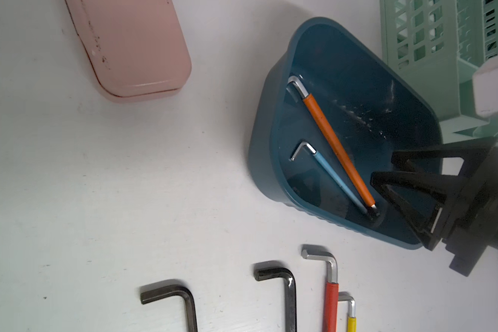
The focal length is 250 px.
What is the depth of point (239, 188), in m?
0.253
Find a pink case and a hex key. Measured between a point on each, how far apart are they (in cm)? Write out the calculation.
Pink case: at (123, 13), depth ≈ 18.1 cm
Hex key: at (175, 289), depth ≈ 21.4 cm
Difference in the image plane ≈ 19.7 cm
Depth difference = 21.4 - 18.1 = 3.3 cm
Total distance = √(difference in the image plane² + depth difference²) = √(19.7² + 3.3²) = 20.0 cm
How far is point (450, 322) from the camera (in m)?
0.443
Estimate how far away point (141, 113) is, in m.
0.211
